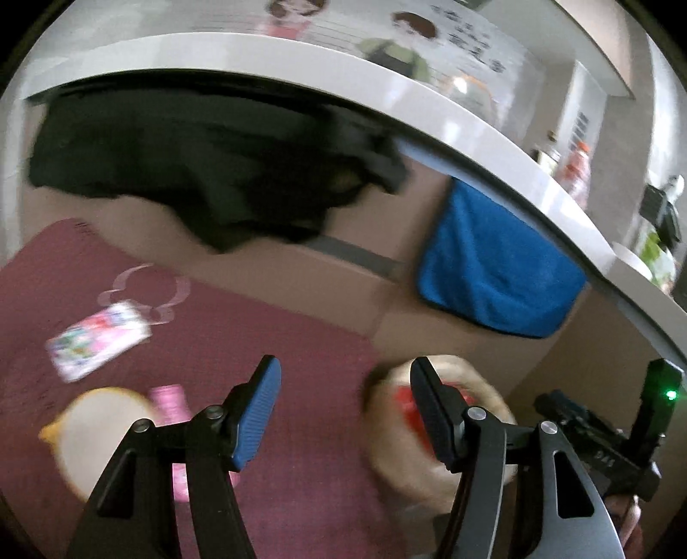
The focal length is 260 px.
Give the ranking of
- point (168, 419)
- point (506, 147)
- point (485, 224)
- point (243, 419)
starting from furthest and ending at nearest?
point (485, 224), point (506, 147), point (168, 419), point (243, 419)

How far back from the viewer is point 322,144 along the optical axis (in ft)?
0.70

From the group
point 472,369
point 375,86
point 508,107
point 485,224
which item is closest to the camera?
point 375,86

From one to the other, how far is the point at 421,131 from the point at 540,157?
1.843ft

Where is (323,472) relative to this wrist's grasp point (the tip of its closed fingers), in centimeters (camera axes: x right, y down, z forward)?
(-1.8, 12.7, 6.3)

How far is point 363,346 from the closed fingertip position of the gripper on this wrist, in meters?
0.25

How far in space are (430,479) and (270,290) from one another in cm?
31.2

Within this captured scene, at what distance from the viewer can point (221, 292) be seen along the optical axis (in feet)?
1.13

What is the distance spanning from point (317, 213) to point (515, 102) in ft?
3.10

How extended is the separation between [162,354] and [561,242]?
57.8 centimetres

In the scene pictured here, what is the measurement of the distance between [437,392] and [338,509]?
17.1 centimetres

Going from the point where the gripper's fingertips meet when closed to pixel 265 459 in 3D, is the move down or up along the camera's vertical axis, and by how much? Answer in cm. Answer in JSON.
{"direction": "down", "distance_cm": 11.0}

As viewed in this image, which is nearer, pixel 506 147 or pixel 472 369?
pixel 506 147

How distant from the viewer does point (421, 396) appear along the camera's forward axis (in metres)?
0.10

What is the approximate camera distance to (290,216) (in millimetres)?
277

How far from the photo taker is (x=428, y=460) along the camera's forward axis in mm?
232

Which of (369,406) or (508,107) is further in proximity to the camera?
(508,107)

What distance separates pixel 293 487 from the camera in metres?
0.17

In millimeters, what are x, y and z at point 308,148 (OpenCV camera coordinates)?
(-35, -138, 230)

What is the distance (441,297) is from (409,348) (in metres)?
0.10

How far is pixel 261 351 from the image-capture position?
29.0cm

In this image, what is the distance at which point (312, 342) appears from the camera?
1.103 ft

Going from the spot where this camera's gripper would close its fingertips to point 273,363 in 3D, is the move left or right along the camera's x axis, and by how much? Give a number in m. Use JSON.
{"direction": "left", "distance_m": 0.029}

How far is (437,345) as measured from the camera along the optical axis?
1.342ft

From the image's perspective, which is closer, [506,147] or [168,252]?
[506,147]

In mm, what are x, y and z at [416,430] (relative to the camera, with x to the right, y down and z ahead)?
(81, 157, 260)

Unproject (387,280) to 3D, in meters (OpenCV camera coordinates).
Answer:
(0.059, -0.014, 0.351)
